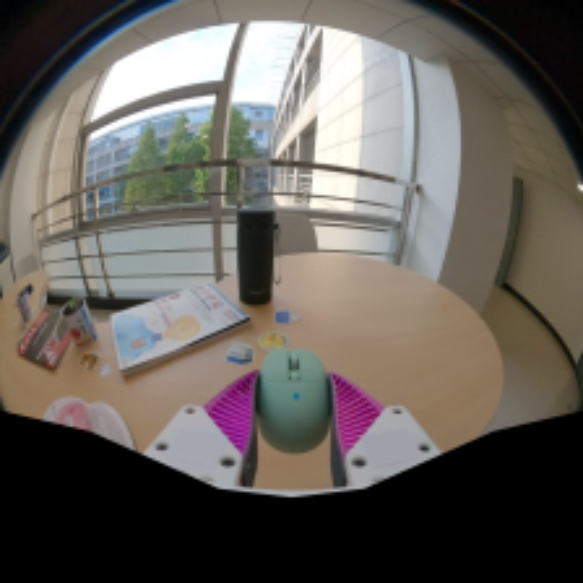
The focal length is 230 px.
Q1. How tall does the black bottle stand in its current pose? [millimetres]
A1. Roughly 206 mm.

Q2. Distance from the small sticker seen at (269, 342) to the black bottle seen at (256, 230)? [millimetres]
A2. Roughly 225 mm.

